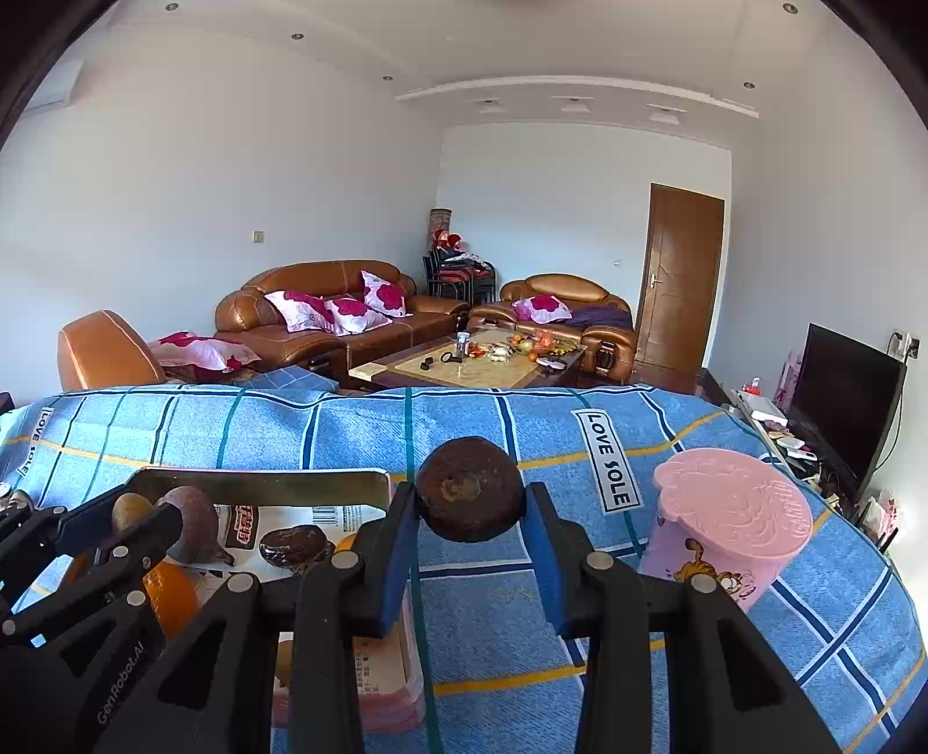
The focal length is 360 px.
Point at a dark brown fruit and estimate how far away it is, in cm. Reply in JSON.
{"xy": [470, 490], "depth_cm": 11.0}
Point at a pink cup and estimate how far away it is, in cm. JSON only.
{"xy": [731, 522], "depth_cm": 13.1}
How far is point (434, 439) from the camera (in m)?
0.27
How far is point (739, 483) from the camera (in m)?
0.16
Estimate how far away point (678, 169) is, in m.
2.90
